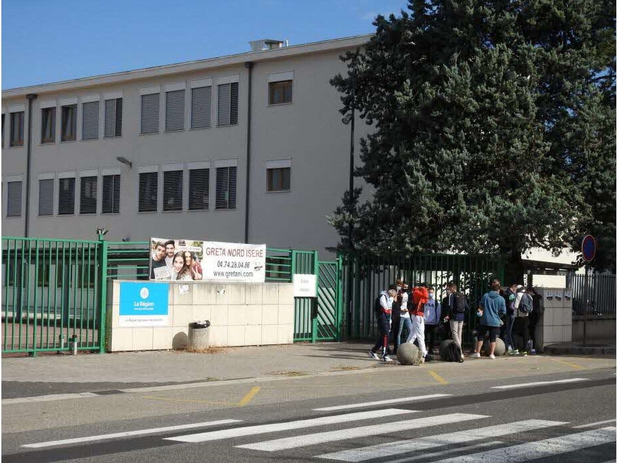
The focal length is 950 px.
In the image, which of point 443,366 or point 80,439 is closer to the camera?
point 80,439

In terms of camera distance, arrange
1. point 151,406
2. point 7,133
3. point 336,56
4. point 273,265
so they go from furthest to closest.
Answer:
point 7,133 → point 336,56 → point 273,265 → point 151,406

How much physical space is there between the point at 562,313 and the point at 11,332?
13.4 metres

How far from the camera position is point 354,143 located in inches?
1346

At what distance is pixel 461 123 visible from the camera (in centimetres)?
2464

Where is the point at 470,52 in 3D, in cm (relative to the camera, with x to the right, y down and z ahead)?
(433, -477, 2530)

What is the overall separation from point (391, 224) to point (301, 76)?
1154cm

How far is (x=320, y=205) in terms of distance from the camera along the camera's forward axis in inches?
1377

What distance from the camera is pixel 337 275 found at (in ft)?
82.6

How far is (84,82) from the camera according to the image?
40094mm

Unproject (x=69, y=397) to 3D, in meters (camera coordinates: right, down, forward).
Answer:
(-3.18, 2.21, 12.62)

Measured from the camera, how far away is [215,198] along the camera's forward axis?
123ft

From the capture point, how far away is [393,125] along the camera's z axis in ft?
85.4

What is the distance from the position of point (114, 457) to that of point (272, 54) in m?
29.2

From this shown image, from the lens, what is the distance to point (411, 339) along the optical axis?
63.9 feet

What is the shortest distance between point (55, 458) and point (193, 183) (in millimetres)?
30554

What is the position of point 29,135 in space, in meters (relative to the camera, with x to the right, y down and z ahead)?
(-12.48, -4.31, 42.28)

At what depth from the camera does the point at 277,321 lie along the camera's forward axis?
74.8 feet

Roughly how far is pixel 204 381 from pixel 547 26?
1550cm

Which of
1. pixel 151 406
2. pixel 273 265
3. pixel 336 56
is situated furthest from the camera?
pixel 336 56

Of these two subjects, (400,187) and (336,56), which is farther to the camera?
(336,56)

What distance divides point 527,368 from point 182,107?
23128mm

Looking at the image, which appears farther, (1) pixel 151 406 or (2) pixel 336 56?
(2) pixel 336 56
